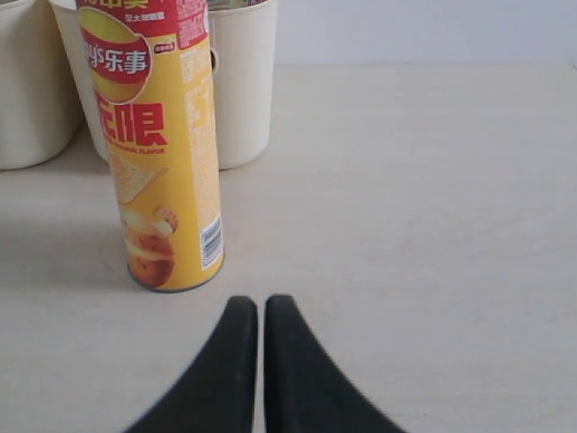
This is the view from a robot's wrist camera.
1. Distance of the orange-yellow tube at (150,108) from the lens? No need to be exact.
Roughly 28 cm.
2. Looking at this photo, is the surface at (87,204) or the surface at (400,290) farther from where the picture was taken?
The surface at (87,204), it's more distant.
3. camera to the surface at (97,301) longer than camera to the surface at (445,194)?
no
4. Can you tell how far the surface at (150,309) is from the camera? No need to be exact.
About 35 cm.
